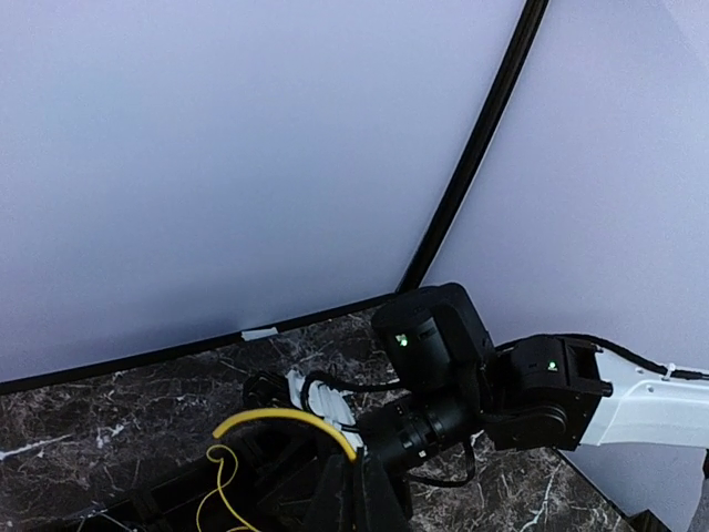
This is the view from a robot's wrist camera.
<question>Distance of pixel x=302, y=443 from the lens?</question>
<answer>0.286 metres</answer>
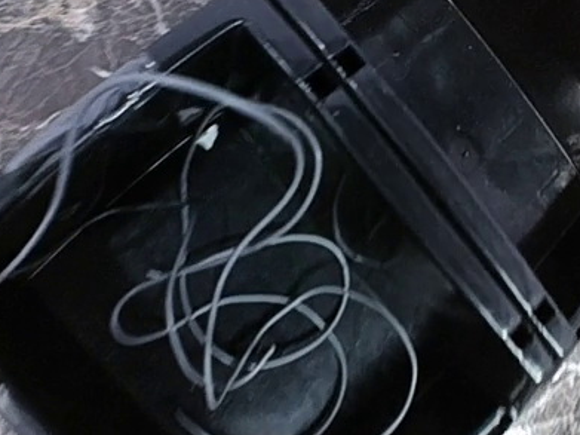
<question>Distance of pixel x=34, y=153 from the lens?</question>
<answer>0.109 metres</answer>
